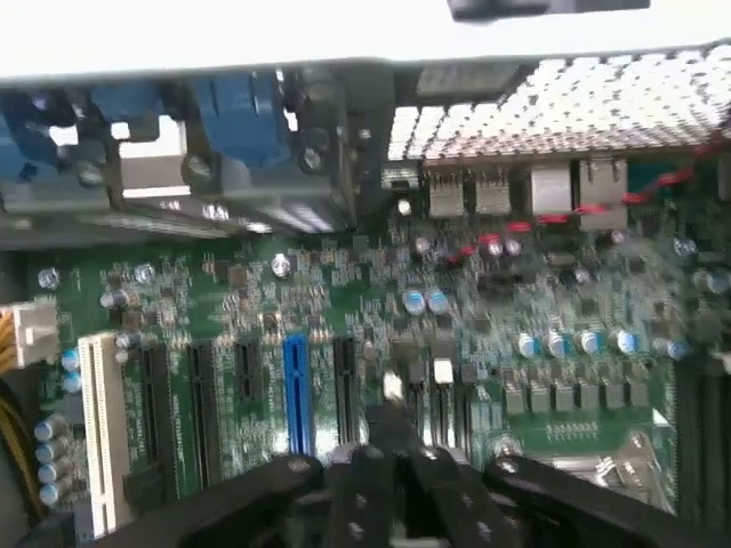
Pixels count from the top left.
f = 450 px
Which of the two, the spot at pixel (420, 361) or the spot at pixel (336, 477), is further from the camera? the spot at pixel (420, 361)
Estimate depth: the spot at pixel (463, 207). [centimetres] 17.4 cm
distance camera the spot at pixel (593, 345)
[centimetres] 18.4 cm
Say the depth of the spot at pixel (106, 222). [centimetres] 11.1 cm
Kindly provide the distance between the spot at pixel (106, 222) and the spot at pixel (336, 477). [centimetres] 8.2 cm
